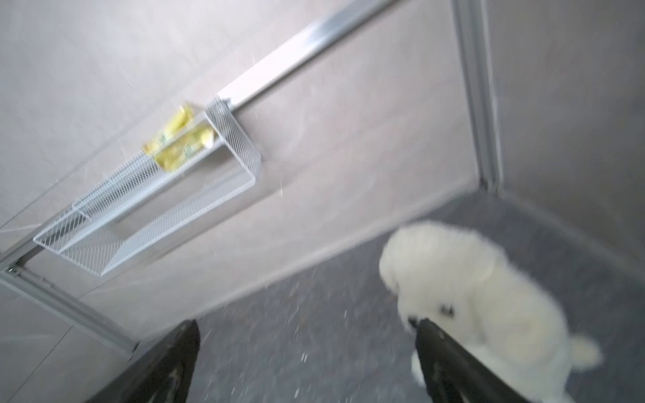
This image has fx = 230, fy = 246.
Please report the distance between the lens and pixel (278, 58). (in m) Around 0.403 meters.
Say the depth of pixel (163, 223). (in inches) I'd estimate 20.3 inches.
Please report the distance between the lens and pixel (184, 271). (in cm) Looks like 64.1 centimeters.
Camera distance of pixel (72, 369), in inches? Maybe 25.5 inches.
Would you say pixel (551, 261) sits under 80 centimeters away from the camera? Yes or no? yes
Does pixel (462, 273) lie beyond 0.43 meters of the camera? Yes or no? no
